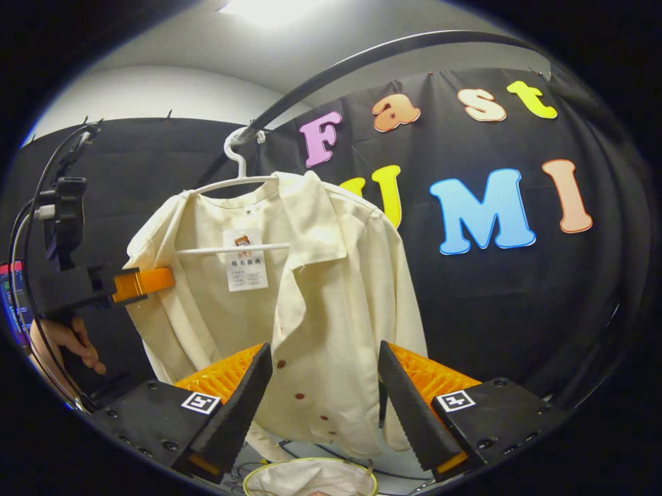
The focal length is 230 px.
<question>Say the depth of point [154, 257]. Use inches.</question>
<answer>I'd say 8.0 in.</answer>
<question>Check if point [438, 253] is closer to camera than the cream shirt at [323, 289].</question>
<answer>nope</answer>
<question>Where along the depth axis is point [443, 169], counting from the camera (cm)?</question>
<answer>Looks like 67.9 cm.</answer>
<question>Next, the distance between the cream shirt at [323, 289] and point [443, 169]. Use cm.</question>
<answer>approx 71.2 cm</answer>
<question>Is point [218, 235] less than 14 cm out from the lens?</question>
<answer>nope</answer>
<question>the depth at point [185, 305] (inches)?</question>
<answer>Roughly 8.9 in.</answer>
